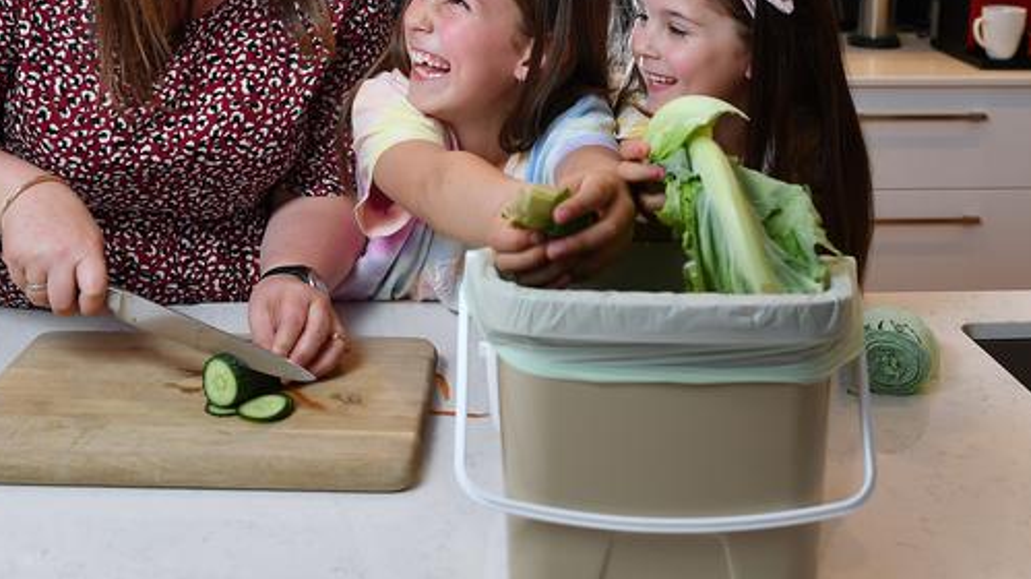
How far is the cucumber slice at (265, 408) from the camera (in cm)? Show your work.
Edges: (237, 414), (294, 404)
True size: about 4.4 cm
Size in the image = sqrt((294 - 237)^2 + (414 - 404)^2) = 58 px
Focal length: about 1520 px
Distance = focal length * true size / size in the image = 1520 * 4.4 / 58 = 115.3 cm
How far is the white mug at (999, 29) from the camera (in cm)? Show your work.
Edges: (999, 4), (999, 61)
True size: about 11.2 cm
Size in the image = 61 - 4 = 57 px
Distance = focal length * true size / size in the image = 1520 * 11.2 / 57 = 298.7 cm
